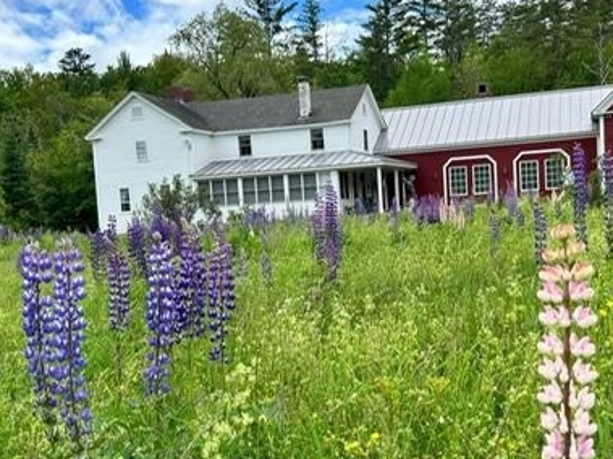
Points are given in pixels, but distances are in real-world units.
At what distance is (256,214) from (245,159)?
2352 cm

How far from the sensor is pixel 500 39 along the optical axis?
177 ft

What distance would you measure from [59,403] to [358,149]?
32.5 metres

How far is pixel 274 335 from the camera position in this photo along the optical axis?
140 inches

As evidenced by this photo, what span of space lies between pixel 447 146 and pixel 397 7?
28.0m

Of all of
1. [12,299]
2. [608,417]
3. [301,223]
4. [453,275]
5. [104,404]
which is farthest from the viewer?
[301,223]

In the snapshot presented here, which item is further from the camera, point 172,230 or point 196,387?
point 172,230

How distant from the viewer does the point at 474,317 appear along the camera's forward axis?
4147mm

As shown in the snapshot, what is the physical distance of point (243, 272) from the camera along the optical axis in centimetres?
623

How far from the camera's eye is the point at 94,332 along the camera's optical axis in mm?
5359

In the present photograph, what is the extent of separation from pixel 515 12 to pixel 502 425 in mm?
56015

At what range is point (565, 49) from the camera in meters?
50.7

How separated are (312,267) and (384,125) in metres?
30.5

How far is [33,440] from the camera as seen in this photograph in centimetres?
255

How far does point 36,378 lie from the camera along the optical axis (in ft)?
9.30

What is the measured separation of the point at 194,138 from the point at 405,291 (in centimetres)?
3138

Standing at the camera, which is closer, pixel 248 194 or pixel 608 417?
pixel 608 417

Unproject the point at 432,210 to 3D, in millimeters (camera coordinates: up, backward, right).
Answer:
(291, -11817, 1992)

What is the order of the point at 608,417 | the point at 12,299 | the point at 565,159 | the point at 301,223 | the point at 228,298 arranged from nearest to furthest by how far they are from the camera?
the point at 608,417 < the point at 228,298 < the point at 12,299 < the point at 301,223 < the point at 565,159

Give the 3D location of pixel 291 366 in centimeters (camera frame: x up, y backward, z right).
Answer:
(-60, -326, -6)

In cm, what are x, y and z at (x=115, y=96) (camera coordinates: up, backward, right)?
(1085, -6217, -1554)

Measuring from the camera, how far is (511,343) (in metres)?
3.42

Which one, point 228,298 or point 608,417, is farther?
point 228,298
